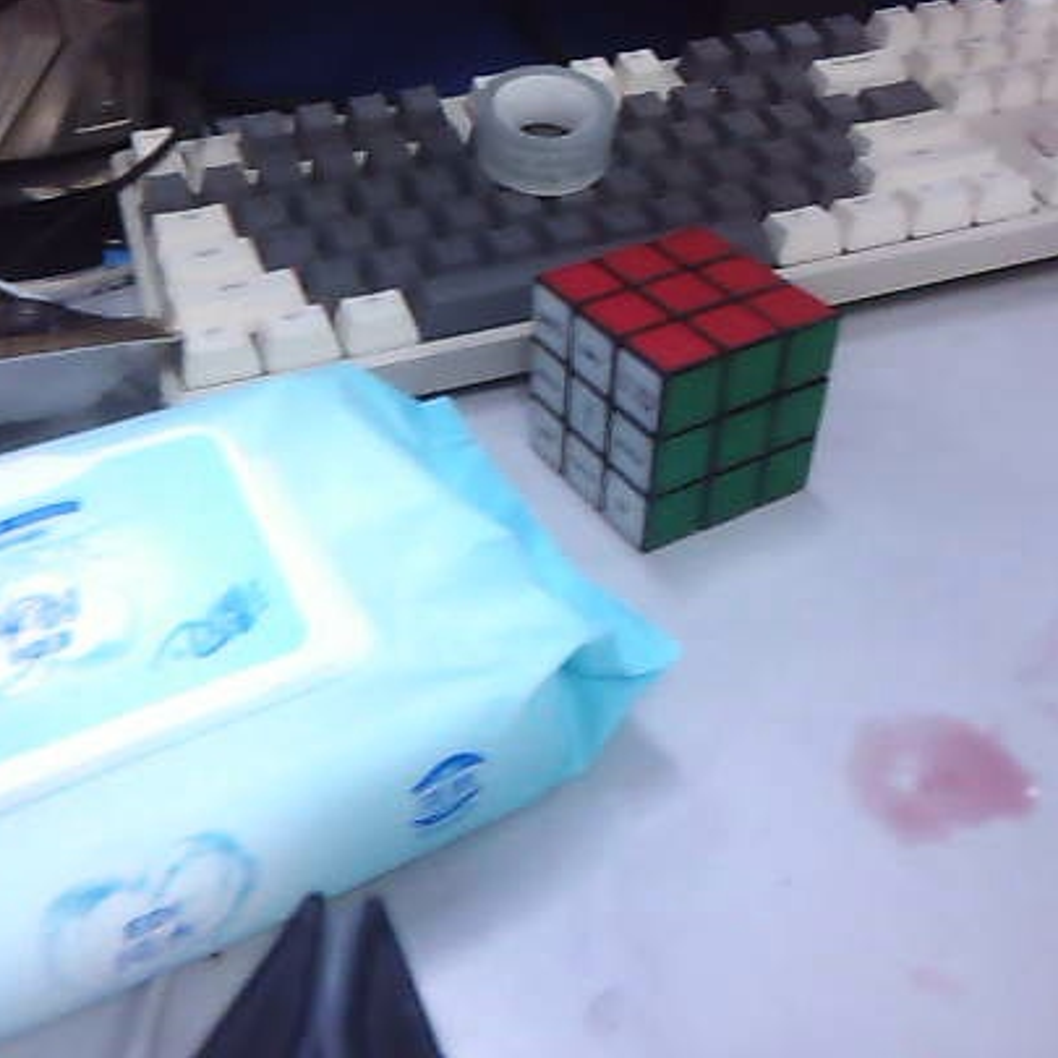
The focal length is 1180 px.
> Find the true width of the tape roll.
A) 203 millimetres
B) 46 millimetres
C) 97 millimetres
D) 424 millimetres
B)
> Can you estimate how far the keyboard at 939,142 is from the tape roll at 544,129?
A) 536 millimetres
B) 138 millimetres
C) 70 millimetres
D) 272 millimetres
B)
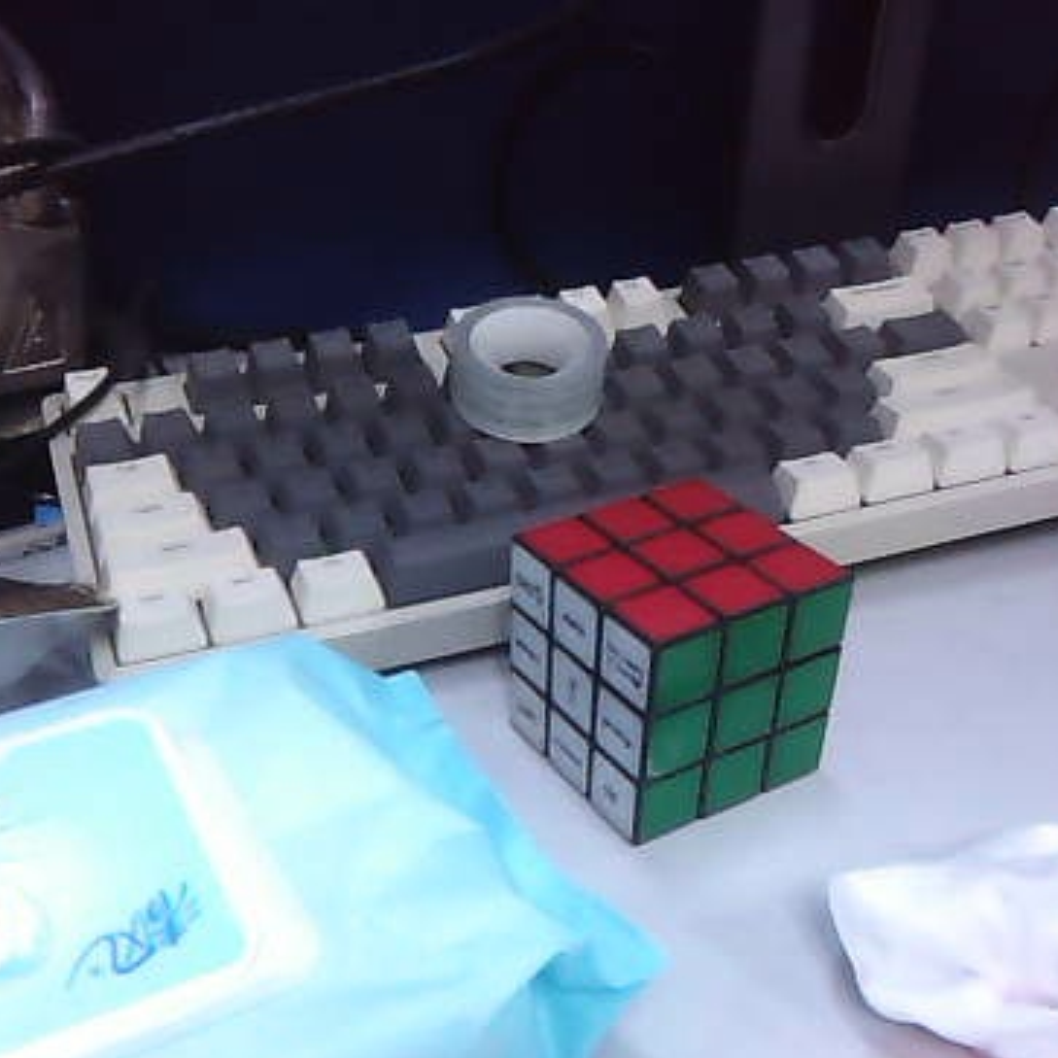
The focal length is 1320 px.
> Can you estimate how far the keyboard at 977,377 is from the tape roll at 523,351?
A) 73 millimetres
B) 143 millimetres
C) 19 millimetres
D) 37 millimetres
B)
